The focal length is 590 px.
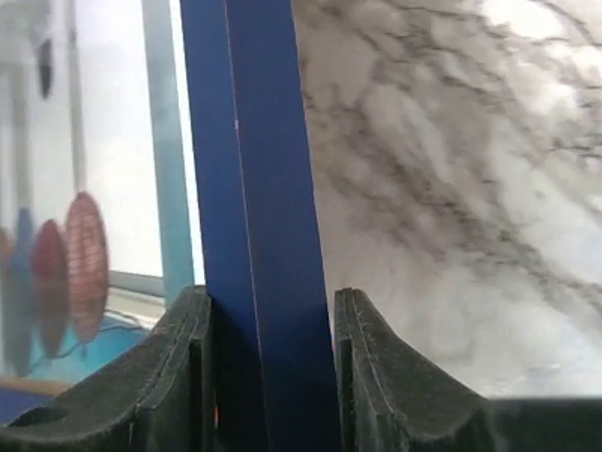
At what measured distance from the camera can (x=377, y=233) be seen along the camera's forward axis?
0.909 feet

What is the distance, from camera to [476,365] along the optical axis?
0.834 feet

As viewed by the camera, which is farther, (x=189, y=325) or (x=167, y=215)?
(x=167, y=215)

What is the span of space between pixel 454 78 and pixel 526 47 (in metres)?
0.03

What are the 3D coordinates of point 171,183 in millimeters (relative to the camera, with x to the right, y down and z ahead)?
(-36, -12, 165)

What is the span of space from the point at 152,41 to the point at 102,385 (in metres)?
0.12

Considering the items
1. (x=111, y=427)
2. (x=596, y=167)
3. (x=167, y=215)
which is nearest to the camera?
(x=111, y=427)

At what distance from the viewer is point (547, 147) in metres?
0.24

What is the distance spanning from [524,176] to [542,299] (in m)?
0.05

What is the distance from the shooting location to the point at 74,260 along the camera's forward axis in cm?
23.1

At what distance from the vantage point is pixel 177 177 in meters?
0.16

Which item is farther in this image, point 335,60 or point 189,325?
point 335,60

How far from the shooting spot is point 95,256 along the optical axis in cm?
21.7

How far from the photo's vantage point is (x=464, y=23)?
0.836 feet

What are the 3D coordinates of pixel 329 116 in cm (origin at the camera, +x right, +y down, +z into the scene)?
(1.4, -5.4, 28.9)

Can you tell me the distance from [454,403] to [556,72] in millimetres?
201

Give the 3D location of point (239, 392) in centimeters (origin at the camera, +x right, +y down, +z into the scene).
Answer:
(-1.3, 3.4, 12.1)

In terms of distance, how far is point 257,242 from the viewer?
0.12 m

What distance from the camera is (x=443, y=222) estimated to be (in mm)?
261

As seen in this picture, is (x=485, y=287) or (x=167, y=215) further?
(x=485, y=287)

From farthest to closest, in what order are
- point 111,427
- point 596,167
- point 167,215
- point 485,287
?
point 485,287
point 596,167
point 167,215
point 111,427

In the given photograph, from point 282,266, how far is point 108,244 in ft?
0.34

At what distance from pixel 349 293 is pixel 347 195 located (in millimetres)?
154
